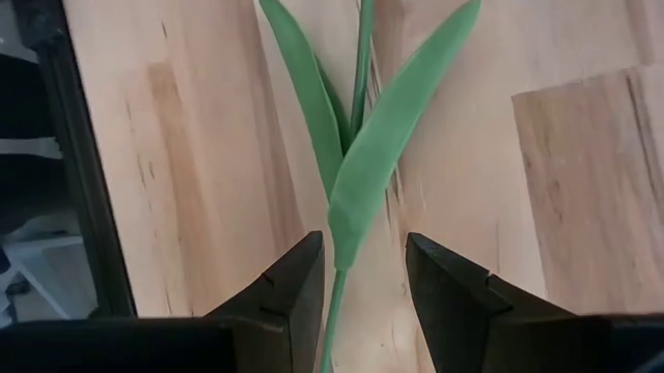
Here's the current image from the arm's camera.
forward gap from the jaw tips along the gripper's pointing direction to the stem seen at (339, 276) ... 2.3 cm
end effector centering move for the stem seen at (339, 276) ... left 1.0 cm; down 2.9 cm
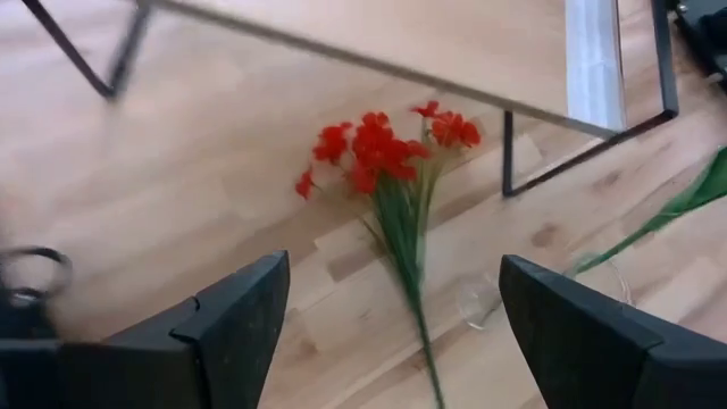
forward gap from the jaw tips along the gripper's pointing direction to the orange bloom seen at (452, 130) ... 29.8 cm
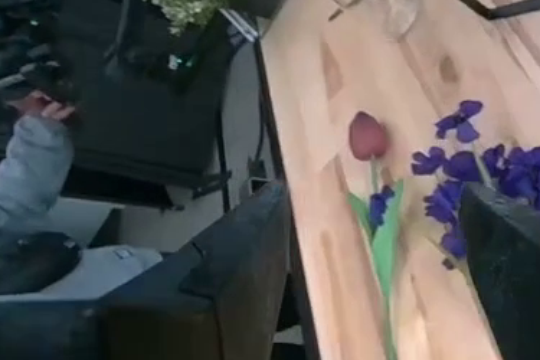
forward gap from the jaw tips along the gripper's pointing direction to the dark red flower seen at (367, 137) ... 32.4 cm
